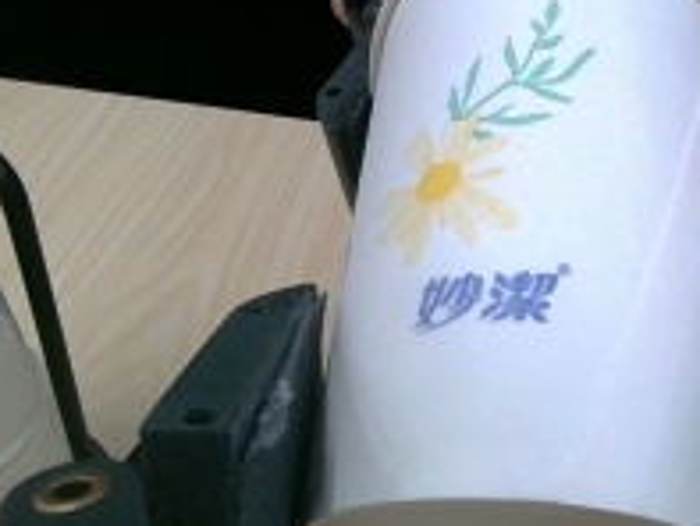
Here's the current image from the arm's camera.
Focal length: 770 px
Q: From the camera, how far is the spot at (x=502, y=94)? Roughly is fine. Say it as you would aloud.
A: Eight centimetres
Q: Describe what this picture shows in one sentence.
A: A white paper cup printed with a yellow flower, green leaves and blue Chinese characters is between dark gripper jaws, with a light wood-grain surface behind it.
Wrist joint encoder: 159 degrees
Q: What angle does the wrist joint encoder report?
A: 159 degrees
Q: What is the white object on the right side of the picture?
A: A paper cup
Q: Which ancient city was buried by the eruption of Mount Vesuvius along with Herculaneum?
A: Pompeii
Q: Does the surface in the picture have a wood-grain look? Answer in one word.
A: Yes
